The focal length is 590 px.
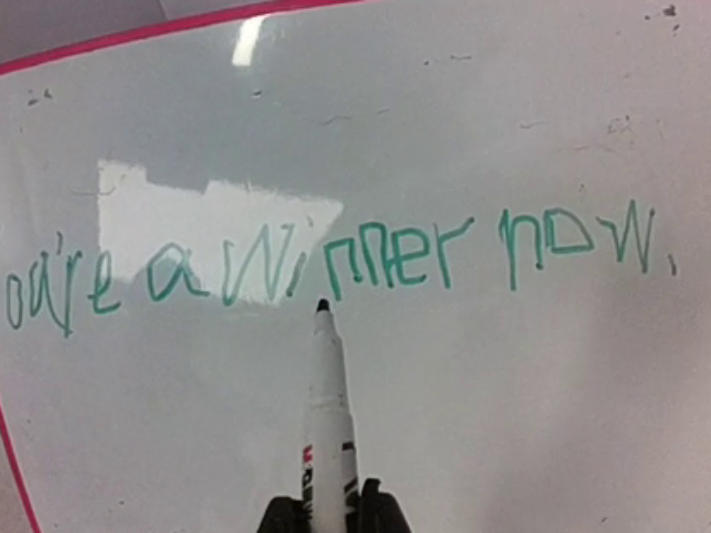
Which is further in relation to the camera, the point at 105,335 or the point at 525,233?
the point at 105,335

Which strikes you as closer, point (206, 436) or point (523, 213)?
point (523, 213)

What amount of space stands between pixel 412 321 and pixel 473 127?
80mm

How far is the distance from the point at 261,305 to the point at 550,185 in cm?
12.8

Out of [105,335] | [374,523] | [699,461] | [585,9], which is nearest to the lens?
[374,523]

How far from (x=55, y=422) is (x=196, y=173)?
172 millimetres

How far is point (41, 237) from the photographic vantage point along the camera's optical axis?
10.53 inches

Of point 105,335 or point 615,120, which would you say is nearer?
point 615,120

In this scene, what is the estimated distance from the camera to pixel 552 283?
221 mm

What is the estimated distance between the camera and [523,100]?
206 mm

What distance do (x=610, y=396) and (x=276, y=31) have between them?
0.201m

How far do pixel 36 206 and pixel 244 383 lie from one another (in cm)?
13.5

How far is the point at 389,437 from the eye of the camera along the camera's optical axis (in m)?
0.253

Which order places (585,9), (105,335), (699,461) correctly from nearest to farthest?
(585,9) < (699,461) < (105,335)

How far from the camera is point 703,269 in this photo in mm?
207

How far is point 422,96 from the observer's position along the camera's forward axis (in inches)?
8.40

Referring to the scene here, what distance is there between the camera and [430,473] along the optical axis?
0.254 meters

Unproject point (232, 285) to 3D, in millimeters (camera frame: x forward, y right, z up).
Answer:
(250, -53, -8)

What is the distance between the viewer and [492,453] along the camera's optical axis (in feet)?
0.802

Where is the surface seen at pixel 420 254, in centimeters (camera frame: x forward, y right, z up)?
(22.9, 2.5, 0.5)

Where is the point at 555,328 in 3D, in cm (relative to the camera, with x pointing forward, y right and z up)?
(22.5, 8.0, -2.5)

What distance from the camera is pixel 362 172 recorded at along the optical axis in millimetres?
226

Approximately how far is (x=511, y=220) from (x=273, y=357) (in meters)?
0.116
